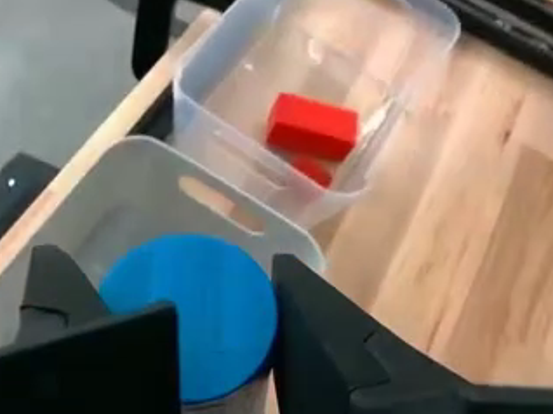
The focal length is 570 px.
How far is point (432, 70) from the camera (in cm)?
49.1
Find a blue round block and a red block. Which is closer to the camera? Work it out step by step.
Blue round block: pixel (190, 270), depth ~ 9.4 cm
Red block: pixel (313, 127), depth ~ 40.2 cm
Compare the depths: 9.4 < 40.2
Closer: blue round block
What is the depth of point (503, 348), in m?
0.379
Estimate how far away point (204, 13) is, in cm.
47.6
